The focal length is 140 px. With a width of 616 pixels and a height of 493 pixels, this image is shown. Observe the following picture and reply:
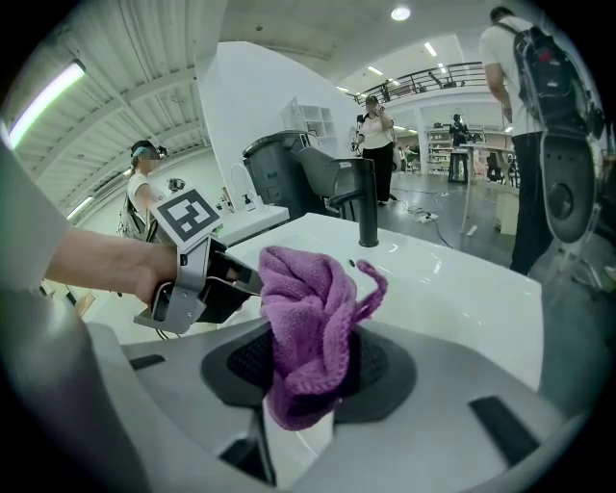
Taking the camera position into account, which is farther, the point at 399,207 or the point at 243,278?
the point at 399,207

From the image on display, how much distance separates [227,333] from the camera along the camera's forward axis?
68 millimetres

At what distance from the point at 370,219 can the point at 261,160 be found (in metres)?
1.167

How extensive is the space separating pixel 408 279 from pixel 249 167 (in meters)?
1.482

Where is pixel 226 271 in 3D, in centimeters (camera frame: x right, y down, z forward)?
(-9.6, 3.2, 15.6)

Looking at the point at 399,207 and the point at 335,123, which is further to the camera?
the point at 335,123

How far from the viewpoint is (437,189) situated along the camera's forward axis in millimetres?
1915

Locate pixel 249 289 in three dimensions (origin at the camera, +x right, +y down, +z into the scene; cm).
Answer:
(-7.2, 5.7, 16.7)

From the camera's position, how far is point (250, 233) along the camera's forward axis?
636mm

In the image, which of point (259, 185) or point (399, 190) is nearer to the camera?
point (259, 185)

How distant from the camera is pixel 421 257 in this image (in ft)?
0.729

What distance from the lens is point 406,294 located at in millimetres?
178

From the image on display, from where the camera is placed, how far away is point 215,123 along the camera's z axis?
3.404 feet

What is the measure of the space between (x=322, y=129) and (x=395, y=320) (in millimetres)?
2987

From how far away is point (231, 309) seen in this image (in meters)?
0.177

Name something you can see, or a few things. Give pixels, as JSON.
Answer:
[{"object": "cloth", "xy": [310, 323]}]

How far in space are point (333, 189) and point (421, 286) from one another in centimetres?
90.0

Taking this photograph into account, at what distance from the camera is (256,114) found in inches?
57.12
